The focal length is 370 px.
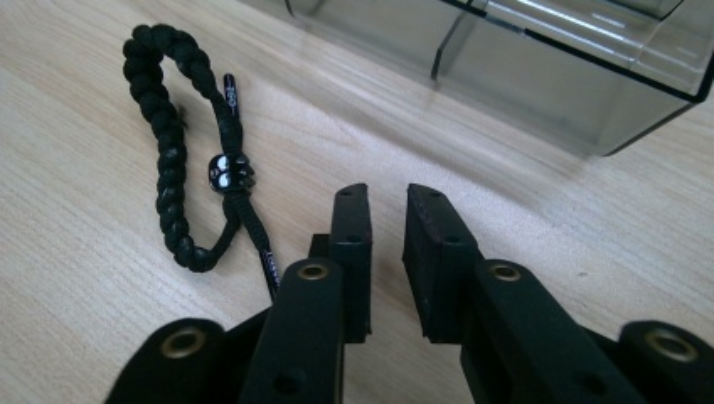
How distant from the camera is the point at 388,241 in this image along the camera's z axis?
0.400ft

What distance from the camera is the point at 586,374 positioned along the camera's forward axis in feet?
0.156

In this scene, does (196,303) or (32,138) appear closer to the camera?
(196,303)

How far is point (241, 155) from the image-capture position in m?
0.128

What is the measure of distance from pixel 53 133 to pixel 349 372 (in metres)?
0.143

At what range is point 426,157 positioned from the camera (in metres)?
0.130

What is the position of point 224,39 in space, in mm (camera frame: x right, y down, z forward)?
(-54, -67, 149)

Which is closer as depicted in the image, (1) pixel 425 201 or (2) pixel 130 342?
(1) pixel 425 201

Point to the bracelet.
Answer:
(172, 194)

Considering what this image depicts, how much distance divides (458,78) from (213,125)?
9.5cm

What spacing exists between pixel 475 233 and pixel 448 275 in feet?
0.167

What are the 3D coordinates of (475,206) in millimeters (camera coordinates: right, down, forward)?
(40, 2, 124)

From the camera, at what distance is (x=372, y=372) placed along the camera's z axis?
11.0 centimetres

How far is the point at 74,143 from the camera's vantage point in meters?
0.139

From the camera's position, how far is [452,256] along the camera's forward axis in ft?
0.243

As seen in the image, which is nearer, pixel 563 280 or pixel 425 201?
pixel 425 201

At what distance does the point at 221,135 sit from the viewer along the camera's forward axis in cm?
13.0

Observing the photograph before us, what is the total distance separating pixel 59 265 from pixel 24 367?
0.032 metres
